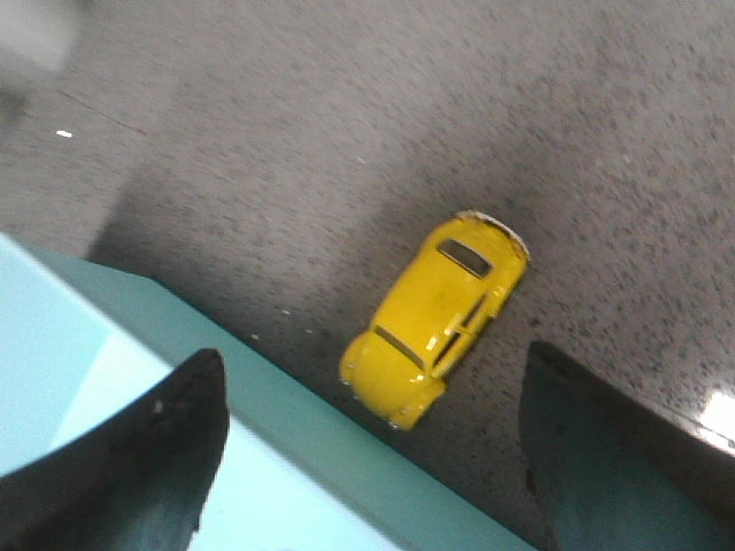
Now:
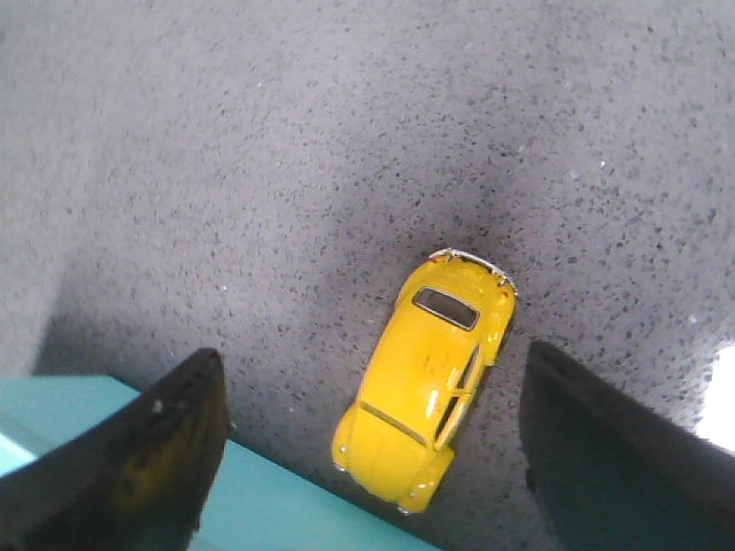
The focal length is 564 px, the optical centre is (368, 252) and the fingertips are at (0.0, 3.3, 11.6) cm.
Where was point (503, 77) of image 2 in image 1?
[552, 71]
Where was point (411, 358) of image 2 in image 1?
[424, 296]
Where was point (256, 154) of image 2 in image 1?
[319, 107]
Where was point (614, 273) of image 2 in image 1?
[618, 254]
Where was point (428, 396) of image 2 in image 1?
[433, 332]
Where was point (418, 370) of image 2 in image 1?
[429, 307]
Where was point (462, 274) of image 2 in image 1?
[483, 234]
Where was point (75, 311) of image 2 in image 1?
[131, 220]
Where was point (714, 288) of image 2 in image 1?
[703, 279]
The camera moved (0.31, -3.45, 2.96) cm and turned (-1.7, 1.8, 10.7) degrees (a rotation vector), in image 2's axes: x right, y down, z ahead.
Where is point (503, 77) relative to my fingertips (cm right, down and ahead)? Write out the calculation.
Match in image 1: (552, 71)
Lens distortion: small
With the camera's turn undone = (552, 71) rotated by (1.7, -1.8, -10.7) degrees = (496, 25)
Disparity in y = 25 - 77 = -52 px
Pixels from centre = 25 - 252 = -227 px
Depth = (focal length · move down - pixels from centre · move ahead) / disparity = (564 · (-3.45) - (-227) · 2.96) / (-52) = (-1945.8 - (-671.92)) / (-52) = -1273.88 / (-52) = 24.5 cm
Right of the camera = (x - centre x) · depth / focal length = (503 - 368) · 24.5 / 564 = 5.9 cm
Down from the camera = (y - centre y) · depth / focal length = (77 - 252) · 24.5 / 564 = -7.6 cm
Offset = (right, down, depth) - fingertips = (5.9, -7.6, 24.5) - (0.0, 3.3, 11.6) = (5.9, -10.9, 12.9) cm
If I closed now, would that point be between the fingertips? no
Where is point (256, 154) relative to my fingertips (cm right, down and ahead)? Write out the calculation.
Match in image 1: (319, 107)
Lens distortion: small
With the camera's turn undone = (319, 107) rotated by (1.7, -1.8, -10.7) degrees = (273, 102)
Disparity in y = 102 - 154 = -52 px
Pixels from centre = 102 - 252 = -150 px
Depth = (focal length · move down - pixels from centre · move ahead) / disparity = (564 · (-3.45) - (-150) · 2.96) / (-52) = (-1945.8 - (-444)) / (-52) = -1501.8 / (-52) = 28.9 cm
Right of the camera = (x - centre x) · depth / focal length = (256 - 368) · 28.9 / 564 = -5.7 cm
Down from the camera = (y - centre y) · depth / focal length = (154 - 252) · 28.9 / 564 = -5.0 cm
Offset = (right, down, depth) - fingertips = (-5.7, -5.0, 28.9) - (0.0, 3.3, 11.6) = (-5.7, -8.3, 17.3) cm
If I closed now, would that point be between the fingertips? no
